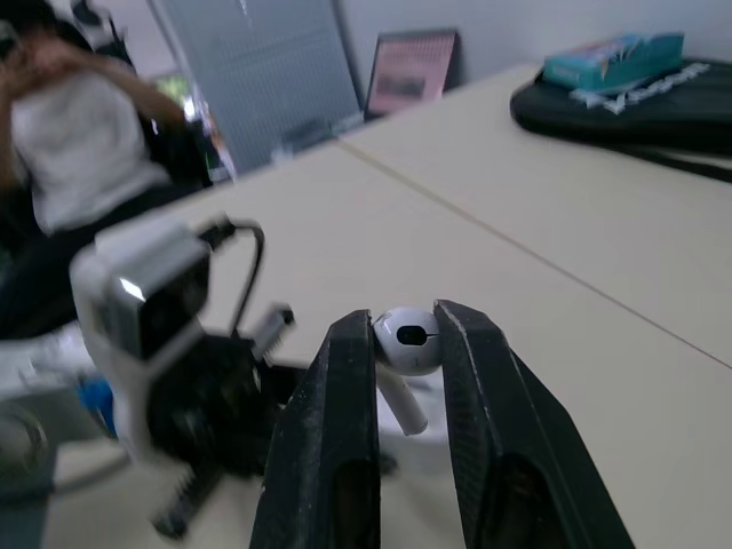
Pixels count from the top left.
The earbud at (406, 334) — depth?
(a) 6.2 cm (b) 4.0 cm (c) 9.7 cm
(c)
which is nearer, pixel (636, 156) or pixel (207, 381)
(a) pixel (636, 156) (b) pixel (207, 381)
(b)
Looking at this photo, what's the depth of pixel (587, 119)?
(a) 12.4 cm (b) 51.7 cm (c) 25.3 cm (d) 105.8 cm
(b)
